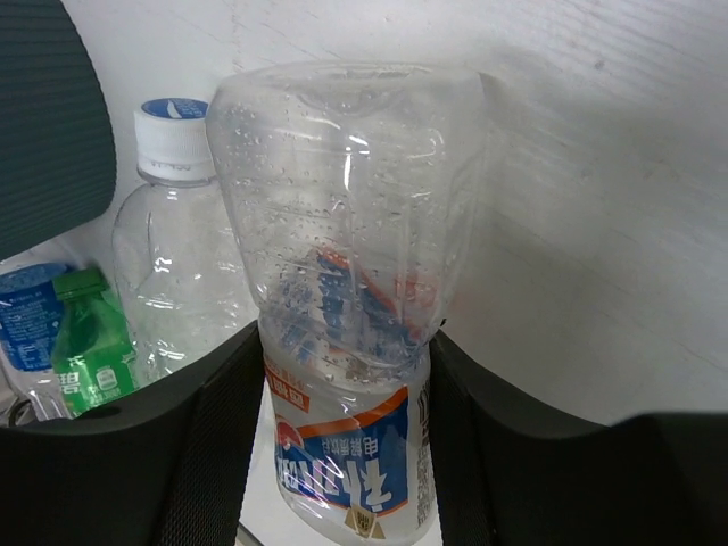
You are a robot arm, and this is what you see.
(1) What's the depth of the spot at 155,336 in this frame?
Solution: approximately 190 mm
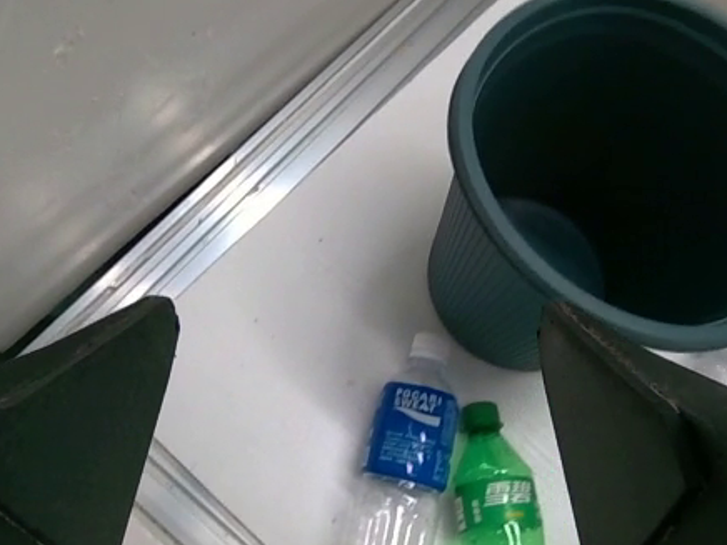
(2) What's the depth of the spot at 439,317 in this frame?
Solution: approximately 567 mm
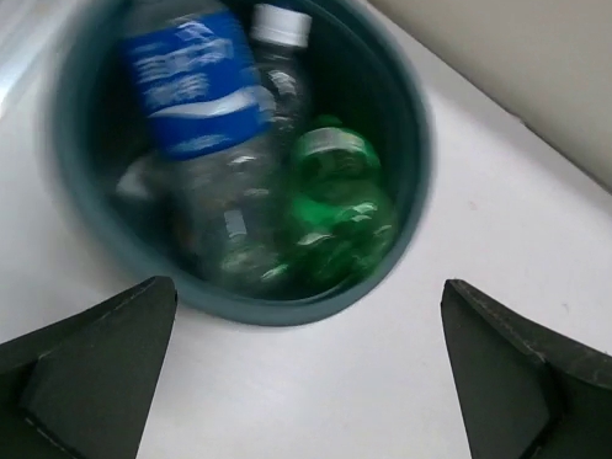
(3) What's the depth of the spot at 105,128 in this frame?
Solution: approximately 305 mm
